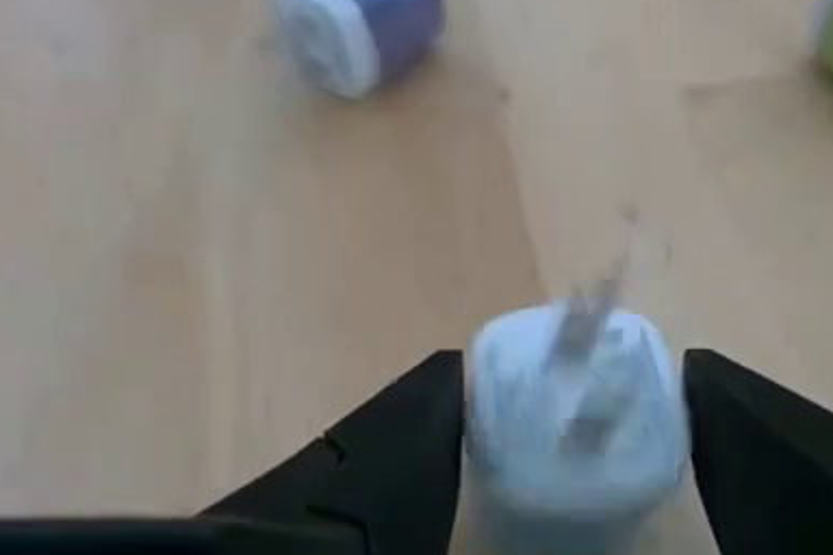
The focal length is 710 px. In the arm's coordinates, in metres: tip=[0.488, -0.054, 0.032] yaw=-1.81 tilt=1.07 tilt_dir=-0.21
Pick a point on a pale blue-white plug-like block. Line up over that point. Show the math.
Pale blue-white plug-like block: at (573, 423)
Spot straight below the gripper: (572, 380)
Gap right in the image: about -0.001 m
Gap up in the image: about -0.013 m
Image right, in the arm's axes = (cos(yaw), sin(yaw)) = (cos(-1.81), sin(-1.81)) = (-0.237, -0.972)
Image up, in the arm's axes = (-sin(yaw), cos(yaw)) = (0.972, -0.237)
Move = gap right * image right + gap up * image up = -0.001 * (-0.237, -0.972) + (-0.013) * (0.972, -0.237) = (-0.012, 0.004) m
Target = tip + move = (0.488, -0.054) + (-0.012, 0.004) = (0.476, -0.050) m
Distance to move = sqrt((-0.012)^2 + 0.004^2) = 0.013 m
Already lined up (within 0.02 m)? 0.013 < 0.02, so yes
